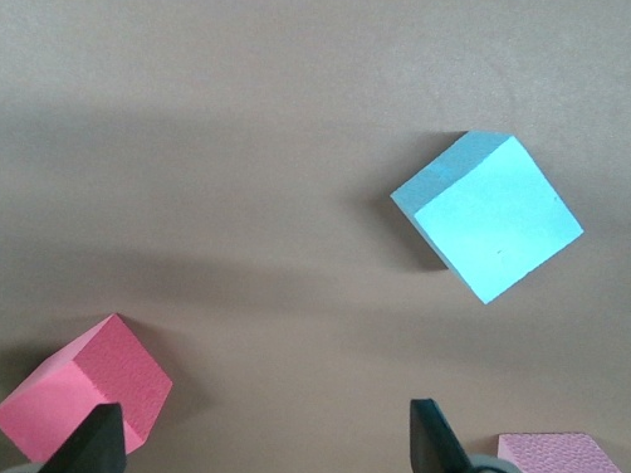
A string stretched from the point at <508, 361> to the point at <395, 258> would measure 0.10 m.
A string stretched from the point at <32, 35> to the point at <273, 300> would measure 0.20 m.
A string stretched from the point at <534, 4> to the point at <205, 395> would measure 0.30 m.
Between the point at <32, 35> and the point at <205, 395>, the object deeper in the scene is the point at <205, 395>.
Seen from the camera, the point at <508, 361> lies at a depth of 0.32 m.
